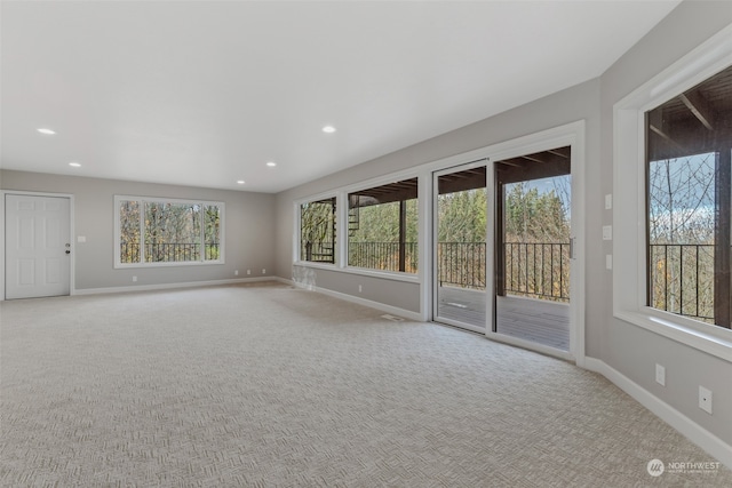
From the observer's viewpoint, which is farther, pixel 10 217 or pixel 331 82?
pixel 10 217

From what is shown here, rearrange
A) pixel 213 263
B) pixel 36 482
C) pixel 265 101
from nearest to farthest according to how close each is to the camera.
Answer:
pixel 36 482, pixel 265 101, pixel 213 263

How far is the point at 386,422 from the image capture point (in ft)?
6.62

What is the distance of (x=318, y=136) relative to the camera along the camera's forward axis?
4211mm

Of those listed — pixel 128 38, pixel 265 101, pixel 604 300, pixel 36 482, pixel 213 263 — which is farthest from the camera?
pixel 213 263

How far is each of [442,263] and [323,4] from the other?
11.6ft

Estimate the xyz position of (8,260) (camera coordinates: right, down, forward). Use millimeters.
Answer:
(-6580, 295, 6094)

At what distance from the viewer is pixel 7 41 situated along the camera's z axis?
7.12 feet

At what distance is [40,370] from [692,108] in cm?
523

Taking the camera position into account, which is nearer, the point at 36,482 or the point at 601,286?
the point at 36,482

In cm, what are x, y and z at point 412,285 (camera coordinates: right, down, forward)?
(66, 59, 471)

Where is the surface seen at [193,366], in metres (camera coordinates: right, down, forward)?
(-1.52, 1.08, 2.92)

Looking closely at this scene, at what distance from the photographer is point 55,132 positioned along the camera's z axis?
13.1ft

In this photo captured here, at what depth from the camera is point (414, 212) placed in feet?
16.0

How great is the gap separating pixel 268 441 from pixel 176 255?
7.16m

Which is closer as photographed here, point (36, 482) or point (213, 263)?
point (36, 482)

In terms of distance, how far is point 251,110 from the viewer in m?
3.37

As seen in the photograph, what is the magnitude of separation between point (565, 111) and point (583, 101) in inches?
6.1

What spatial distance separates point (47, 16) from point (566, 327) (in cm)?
508

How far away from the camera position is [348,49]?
7.61ft

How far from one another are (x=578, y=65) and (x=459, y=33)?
43.7 inches

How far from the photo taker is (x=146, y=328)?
13.6 feet

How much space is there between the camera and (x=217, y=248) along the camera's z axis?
8.23 meters
